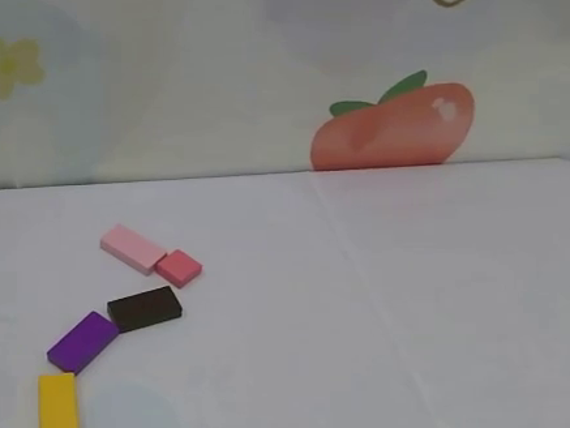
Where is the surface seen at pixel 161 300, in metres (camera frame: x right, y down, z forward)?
(-0.106, 0.085, 0.557)

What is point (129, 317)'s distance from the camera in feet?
1.76

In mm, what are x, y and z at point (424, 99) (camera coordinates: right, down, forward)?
(125, -122, 687)

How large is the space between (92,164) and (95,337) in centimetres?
21.6

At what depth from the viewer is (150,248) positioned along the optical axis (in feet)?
1.94

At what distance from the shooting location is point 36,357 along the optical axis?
491 millimetres

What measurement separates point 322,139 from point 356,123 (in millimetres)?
36

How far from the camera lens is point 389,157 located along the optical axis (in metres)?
0.74

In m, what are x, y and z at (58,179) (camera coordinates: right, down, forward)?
(-0.233, -0.042, 0.638)

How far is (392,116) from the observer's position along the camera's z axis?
2.277ft

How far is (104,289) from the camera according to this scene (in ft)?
1.81

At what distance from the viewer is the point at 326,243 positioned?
651 millimetres

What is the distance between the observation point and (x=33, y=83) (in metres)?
0.53

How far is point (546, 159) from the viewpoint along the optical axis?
786 mm
